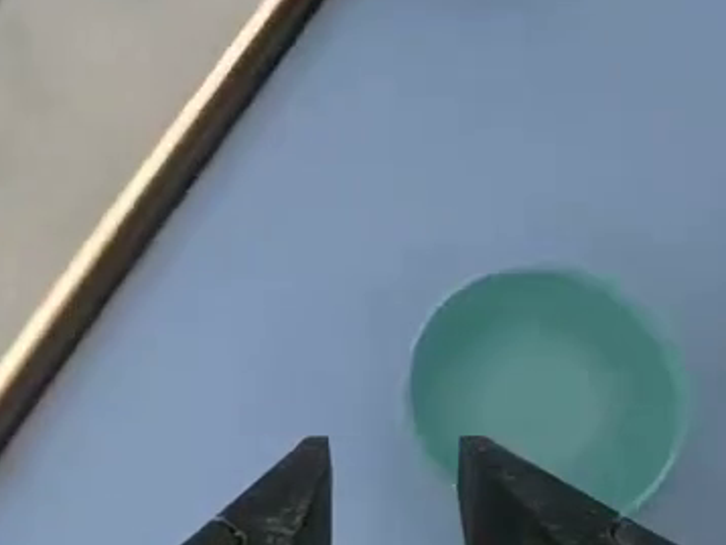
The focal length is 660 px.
teleop check: sideways distance from claw to the bowl @ (548, 387)? Roughly is fine.
Answer:
I'd say 5 inches to the right.
So how far away from us is the bowl @ (548, 387) in this picture? Roughly is fine.
Answer:
Close to 17 inches.
